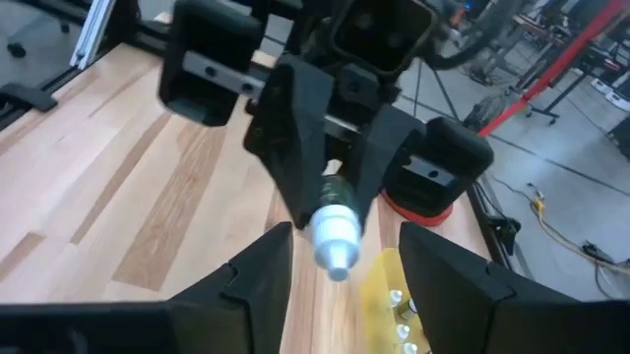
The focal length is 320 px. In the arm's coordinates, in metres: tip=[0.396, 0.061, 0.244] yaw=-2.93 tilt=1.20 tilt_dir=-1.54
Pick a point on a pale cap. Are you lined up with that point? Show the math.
Pale cap: pixel (334, 234)
Going straight down, the gripper lands at: (346, 233)
Gap right in the picture ≈ -0.007 m
Gap up in the picture ≈ -0.006 m
Picture right, in the arm's axes = (cos(yaw), sin(yaw)) = (cos(-2.93), sin(-2.93)) = (-0.978, -0.210)
Picture up, in the arm's axes = (-sin(yaw), cos(yaw)) = (0.210, -0.978)
Move = gap right × picture right + gap up × picture up = -0.007 × (-0.978, -0.210) + (-0.006) × (0.210, -0.978) = (0.006, 0.007) m
New position = tip + move = (0.396, 0.061) + (0.006, 0.007) = (0.402, 0.068) m
Length of the move = √(0.006² + 0.007²) = 0.009 m
Lined up (within 0.02 m)? 0.009 < 0.02, so yes
